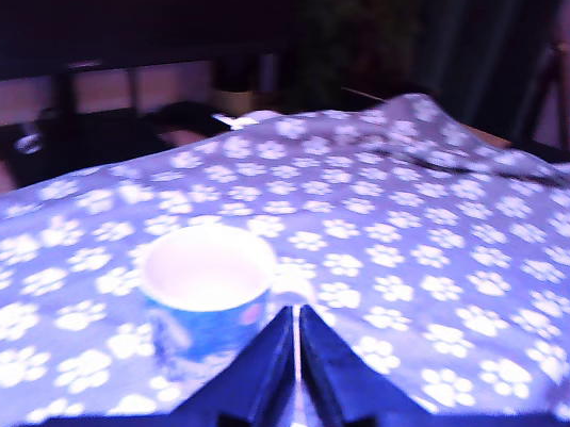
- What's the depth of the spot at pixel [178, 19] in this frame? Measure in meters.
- about 0.547 m
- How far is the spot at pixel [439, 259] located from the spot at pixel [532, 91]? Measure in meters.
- about 0.917 m
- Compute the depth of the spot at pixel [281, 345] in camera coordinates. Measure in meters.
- about 0.102 m
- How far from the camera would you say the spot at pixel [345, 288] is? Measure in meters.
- about 0.403 m
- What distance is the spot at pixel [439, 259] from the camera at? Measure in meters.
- about 0.449 m
